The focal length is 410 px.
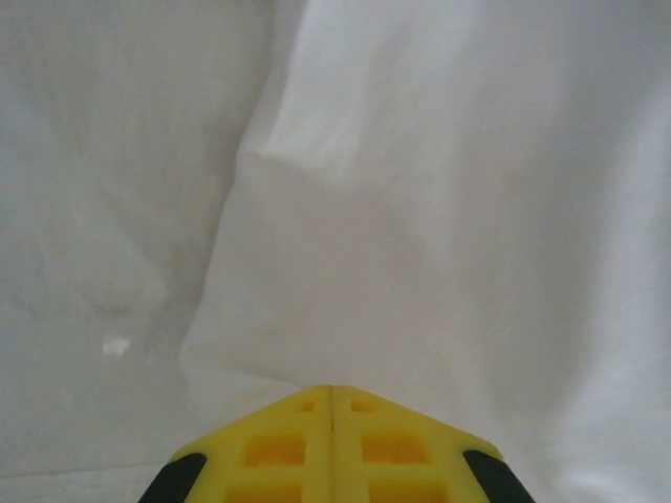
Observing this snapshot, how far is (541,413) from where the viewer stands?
5.48 inches

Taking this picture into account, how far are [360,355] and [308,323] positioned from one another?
1.9cm

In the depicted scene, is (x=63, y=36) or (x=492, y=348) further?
(x=492, y=348)

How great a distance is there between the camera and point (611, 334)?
13.7cm

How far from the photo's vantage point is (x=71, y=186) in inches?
3.99

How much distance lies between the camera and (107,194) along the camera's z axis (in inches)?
4.06

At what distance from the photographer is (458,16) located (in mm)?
107

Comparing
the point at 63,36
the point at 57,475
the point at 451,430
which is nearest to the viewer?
the point at 451,430

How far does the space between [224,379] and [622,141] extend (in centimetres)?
13.7

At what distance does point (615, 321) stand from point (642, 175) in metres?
0.048

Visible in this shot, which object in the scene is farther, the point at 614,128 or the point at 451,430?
the point at 614,128

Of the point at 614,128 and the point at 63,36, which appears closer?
the point at 63,36

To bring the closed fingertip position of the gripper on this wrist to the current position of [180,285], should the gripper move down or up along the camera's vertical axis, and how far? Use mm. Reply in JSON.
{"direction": "up", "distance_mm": 26}

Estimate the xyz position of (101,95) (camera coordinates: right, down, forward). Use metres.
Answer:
(-0.055, -0.038, 0.098)

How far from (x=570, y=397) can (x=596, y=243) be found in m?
0.054

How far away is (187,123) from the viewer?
0.336 ft

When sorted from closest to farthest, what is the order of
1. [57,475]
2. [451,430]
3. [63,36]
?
[451,430] < [63,36] < [57,475]

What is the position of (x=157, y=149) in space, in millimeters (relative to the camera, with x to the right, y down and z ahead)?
(-43, -26, 103)

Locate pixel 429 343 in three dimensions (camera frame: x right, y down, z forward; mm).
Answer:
(31, 28, 127)

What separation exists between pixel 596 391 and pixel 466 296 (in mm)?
63

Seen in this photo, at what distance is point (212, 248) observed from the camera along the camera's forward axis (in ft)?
0.361

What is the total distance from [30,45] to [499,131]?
119 mm

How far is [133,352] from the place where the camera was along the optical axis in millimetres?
113

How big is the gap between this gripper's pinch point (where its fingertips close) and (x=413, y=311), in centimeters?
4.3

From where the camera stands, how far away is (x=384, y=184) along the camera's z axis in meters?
0.114

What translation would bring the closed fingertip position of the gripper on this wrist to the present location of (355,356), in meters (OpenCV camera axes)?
(0.007, -0.004, 0.031)

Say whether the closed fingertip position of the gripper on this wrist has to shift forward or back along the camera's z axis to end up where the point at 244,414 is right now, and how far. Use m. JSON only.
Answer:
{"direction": "forward", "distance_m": 0.029}
